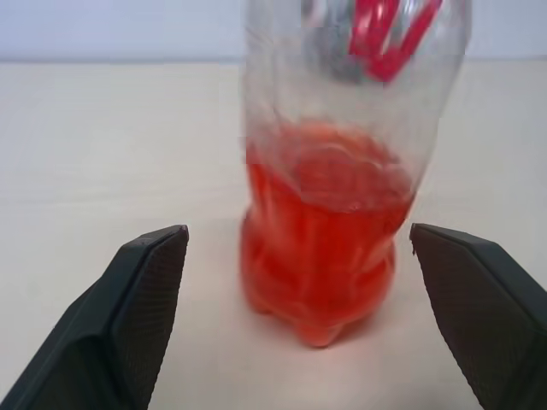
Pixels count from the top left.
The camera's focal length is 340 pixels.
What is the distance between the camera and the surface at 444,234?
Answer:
Roughly 8.5 cm from the viewpoint.
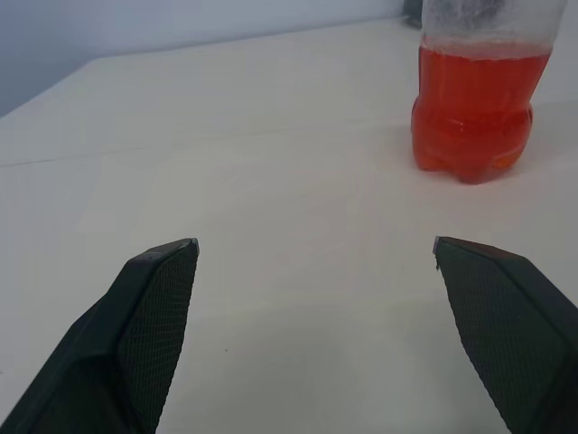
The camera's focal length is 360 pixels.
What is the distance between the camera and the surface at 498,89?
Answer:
Roughly 17.4 cm from the viewpoint.
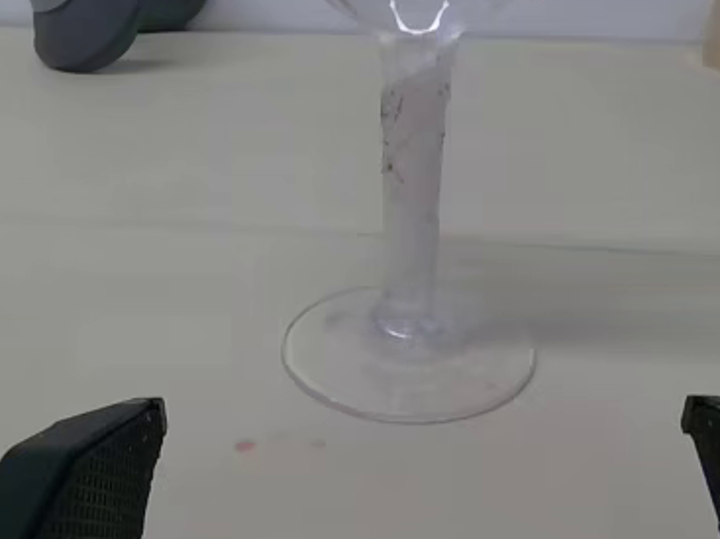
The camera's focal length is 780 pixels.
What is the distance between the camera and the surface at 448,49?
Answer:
Roughly 18.2 cm from the viewpoint.
